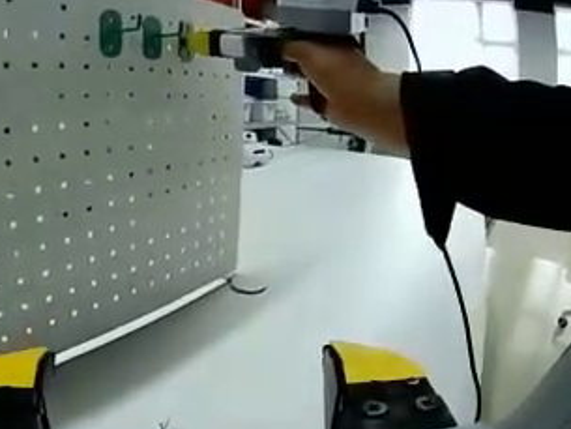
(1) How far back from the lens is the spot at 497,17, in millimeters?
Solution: About 4740 mm.
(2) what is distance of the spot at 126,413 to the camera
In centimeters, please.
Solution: Estimated at 28.9 cm.
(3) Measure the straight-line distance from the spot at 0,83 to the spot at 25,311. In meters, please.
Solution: Straight line: 0.198 m.
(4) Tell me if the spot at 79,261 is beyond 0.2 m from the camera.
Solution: Yes
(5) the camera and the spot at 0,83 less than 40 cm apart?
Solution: Yes
